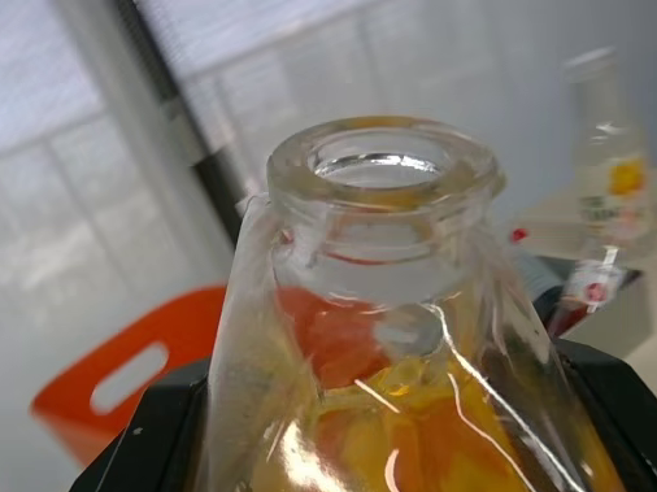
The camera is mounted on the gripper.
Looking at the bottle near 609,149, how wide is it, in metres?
About 0.061 m
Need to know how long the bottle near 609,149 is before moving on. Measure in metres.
About 0.175 m
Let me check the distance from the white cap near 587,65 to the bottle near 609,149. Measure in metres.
About 0.077 m
